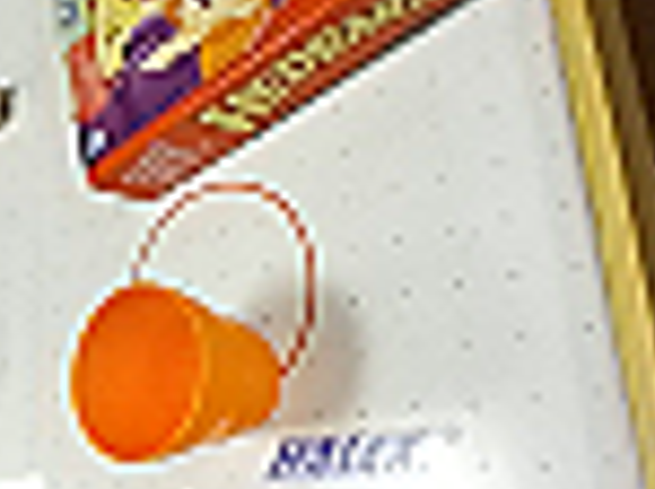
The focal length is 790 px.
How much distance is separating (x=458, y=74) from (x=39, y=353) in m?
0.303

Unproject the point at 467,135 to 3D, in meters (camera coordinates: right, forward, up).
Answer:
(0.063, 0.354, 0.049)

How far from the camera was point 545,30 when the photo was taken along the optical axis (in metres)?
0.343

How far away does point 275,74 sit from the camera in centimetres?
36.9

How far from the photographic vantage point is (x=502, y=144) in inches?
13.53

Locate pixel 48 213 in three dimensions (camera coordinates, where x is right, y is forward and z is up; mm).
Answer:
(-180, 505, 20)

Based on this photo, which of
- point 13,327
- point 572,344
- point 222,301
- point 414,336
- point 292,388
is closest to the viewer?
point 572,344

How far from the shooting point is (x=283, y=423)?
1.245 feet

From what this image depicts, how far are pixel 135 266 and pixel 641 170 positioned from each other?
0.897 ft

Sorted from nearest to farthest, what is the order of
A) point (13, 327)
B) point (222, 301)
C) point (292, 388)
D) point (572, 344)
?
point (572, 344)
point (292, 388)
point (222, 301)
point (13, 327)

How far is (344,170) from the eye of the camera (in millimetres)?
387

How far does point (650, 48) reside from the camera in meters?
1.075

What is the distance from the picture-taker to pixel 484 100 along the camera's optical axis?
0.352 meters

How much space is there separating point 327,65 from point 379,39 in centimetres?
2.8

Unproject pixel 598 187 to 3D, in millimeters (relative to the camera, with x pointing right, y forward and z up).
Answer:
(103, 301, 22)

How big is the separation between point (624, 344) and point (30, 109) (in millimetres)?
418

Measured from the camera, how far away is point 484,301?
1.100 feet

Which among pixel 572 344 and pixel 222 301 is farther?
pixel 222 301

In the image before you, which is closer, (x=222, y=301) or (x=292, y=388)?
(x=292, y=388)

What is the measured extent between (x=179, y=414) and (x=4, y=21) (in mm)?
354

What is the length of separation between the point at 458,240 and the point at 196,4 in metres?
0.174

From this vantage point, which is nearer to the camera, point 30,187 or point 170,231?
point 170,231

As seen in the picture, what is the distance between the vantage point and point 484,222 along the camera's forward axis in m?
0.342
